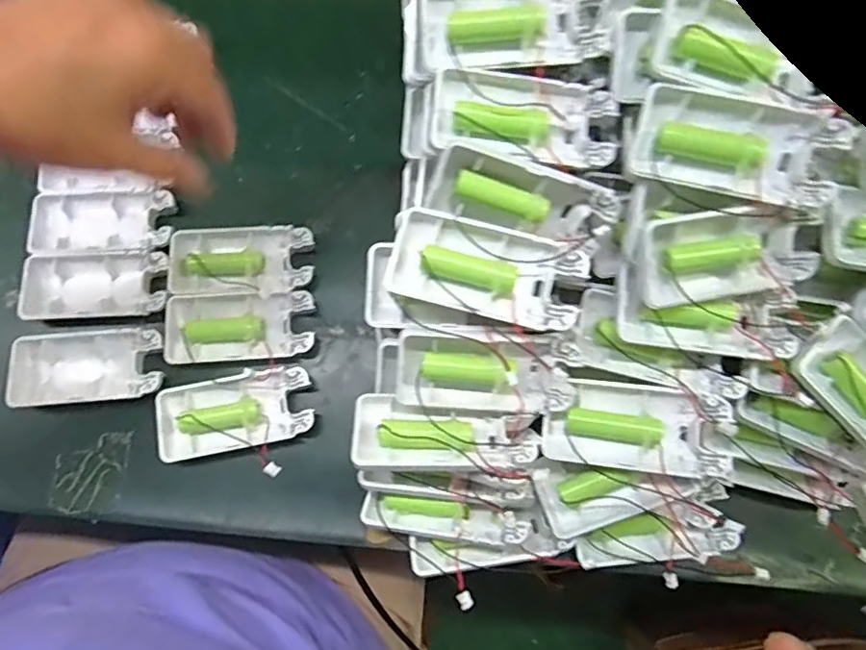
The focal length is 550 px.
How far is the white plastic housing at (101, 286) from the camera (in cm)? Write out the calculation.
Endpoints: (17, 300), (166, 295)
Real size ≈ 9.9 cm
Size in pixels = √((166 - 17)² + (300 - 295)²) = 149 px
Distance = focal length · real size / size in pixels = 550 · 9.9 / 149 = 36.5 cm
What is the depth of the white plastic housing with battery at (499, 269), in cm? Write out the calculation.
Endpoints: (387, 262), (578, 311)
Real size ≈ 9.8 cm
Size in pixels = √((578 - 387)² + (311 - 262)²) = 197 px
Distance = focal length · real size / size in pixels = 550 · 9.8 / 197 = 27.4 cm
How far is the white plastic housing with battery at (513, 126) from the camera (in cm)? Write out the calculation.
Endpoints: (430, 108), (615, 135)
Real size ≈ 9.6 cm
Size in pixels = √((615 - 430)² + (135 - 108)²) = 187 px
Distance = focal length · real size / size in pixels = 550 · 9.6 / 187 = 28.2 cm
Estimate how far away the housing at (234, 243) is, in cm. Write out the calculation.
Endpoints: (168, 269), (313, 269)
Real size ≈ 9.7 cm
Size in pixels = 313 - 168 = 145 px
Distance = focal length · real size / size in pixels = 550 · 9.7 / 145 = 36.8 cm
